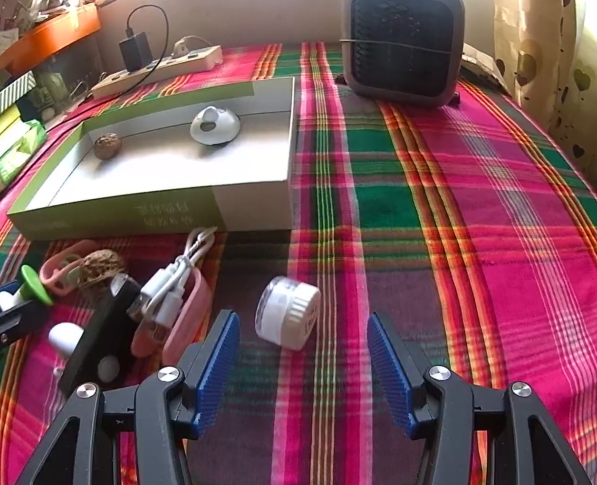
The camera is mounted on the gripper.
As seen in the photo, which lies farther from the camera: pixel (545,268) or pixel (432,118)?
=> pixel (432,118)
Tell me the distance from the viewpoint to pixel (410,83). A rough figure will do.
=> 23 centimetres
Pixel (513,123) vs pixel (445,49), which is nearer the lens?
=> pixel (445,49)
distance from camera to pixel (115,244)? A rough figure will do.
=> 17 centimetres
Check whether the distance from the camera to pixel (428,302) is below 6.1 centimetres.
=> no
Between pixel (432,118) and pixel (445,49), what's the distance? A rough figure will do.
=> 7 centimetres
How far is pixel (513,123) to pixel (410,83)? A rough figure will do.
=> 14 centimetres
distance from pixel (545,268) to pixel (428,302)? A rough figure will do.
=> 9 centimetres
